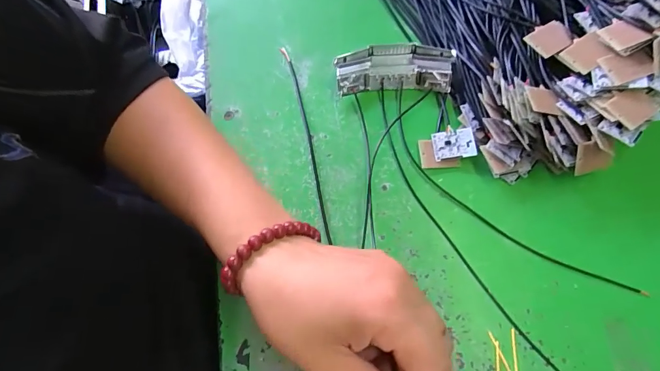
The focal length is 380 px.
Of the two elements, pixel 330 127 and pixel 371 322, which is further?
pixel 330 127

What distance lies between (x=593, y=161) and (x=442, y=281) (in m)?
0.14

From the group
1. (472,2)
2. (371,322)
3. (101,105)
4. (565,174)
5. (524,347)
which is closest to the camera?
(371,322)

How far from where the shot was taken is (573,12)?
0.31 metres

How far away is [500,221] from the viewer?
294 mm

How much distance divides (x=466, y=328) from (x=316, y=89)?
0.23 metres

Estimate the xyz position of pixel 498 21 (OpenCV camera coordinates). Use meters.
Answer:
(0.142, -0.138, 0.321)

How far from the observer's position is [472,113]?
319mm

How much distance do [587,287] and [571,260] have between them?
21mm

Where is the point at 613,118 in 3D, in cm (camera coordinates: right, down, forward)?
(20.0, -4.7, 27.0)

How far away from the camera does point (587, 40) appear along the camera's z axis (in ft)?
0.95

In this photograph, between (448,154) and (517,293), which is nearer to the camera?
(517,293)

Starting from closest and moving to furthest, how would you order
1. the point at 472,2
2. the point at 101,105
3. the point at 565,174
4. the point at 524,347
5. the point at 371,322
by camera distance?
the point at 371,322 → the point at 101,105 → the point at 524,347 → the point at 565,174 → the point at 472,2

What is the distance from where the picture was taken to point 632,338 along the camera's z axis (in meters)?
0.26

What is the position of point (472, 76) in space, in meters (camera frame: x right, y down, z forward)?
(0.121, -0.093, 0.324)

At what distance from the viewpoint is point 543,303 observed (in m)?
0.28

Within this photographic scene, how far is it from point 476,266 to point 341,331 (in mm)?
148

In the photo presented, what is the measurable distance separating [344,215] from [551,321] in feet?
0.55

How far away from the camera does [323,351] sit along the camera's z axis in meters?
0.18

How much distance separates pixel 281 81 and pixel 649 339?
0.34 m

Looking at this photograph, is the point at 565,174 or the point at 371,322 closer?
the point at 371,322

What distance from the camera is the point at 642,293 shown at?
0.27m

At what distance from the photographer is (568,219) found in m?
0.29
